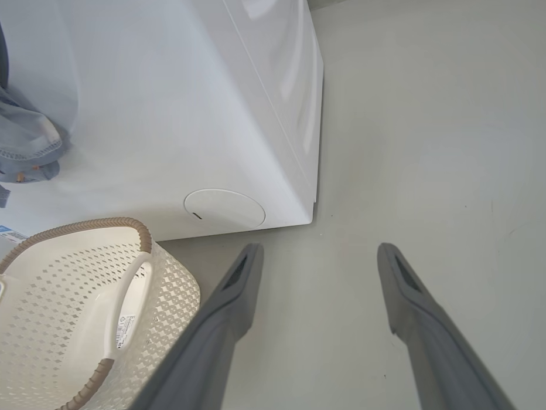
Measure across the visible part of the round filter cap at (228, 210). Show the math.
Actual size: about 10.3 cm
Endpoints: (185, 199), (264, 219)
Apparent size = sqrt((264 - 185)^2 + (219 - 199)^2) = 81 px
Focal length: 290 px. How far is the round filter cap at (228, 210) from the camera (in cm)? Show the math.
Distance = focal length * actual size / apparent size = 290 * 10.3 / 81 = 36.9 cm
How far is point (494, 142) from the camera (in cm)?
40.0
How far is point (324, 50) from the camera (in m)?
0.665
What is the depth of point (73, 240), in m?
0.392
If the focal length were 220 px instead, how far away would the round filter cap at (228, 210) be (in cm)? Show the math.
Distance = focal length * actual size / apparent size = 220 * 10.3 / 81 = 28.0 cm
